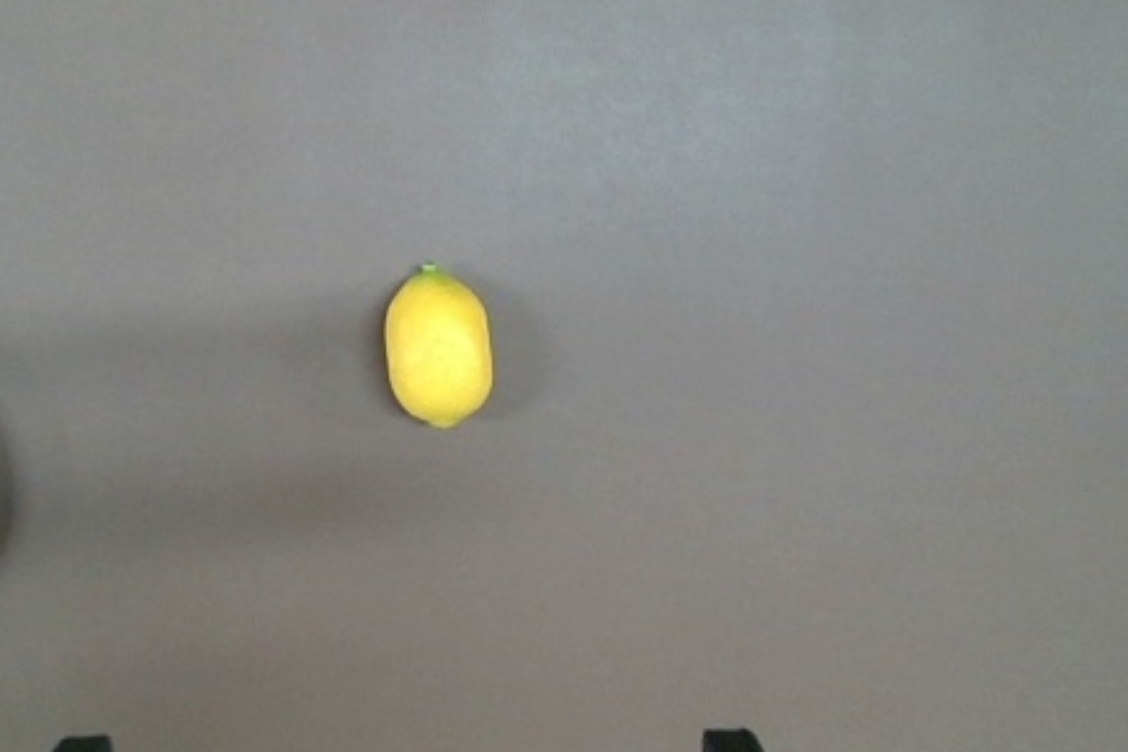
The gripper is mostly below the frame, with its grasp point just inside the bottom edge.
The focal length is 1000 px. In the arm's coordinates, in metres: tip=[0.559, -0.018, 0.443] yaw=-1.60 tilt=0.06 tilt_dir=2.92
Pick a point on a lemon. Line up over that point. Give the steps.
Lemon: pixel (439, 354)
Where the gripper would land: (457, 373)
Gap right in the image ≈ -0.010 m
Gap up in the image ≈ 0.011 m
Image right, in the arm's axes = (cos(yaw), sin(yaw)) = (cos(-1.60), sin(-1.60)) = (-0.029, -1.000)
Image up, in the arm's axes = (-sin(yaw), cos(yaw)) = (1.000, -0.029)
Move = gap right * image right + gap up * image up = -0.010 * (-0.029, -1.000) + 0.011 * (1.000, -0.029) = (0.011, 0.010) m
Target = tip + move = (0.559, -0.018) + (0.011, 0.010) = (0.570, -0.008) m
Distance to move = sqrt(0.011^2 + 0.010^2) = 0.015 m
Lined up already (within 0.02 m)? 0.015 < 0.02, so yes
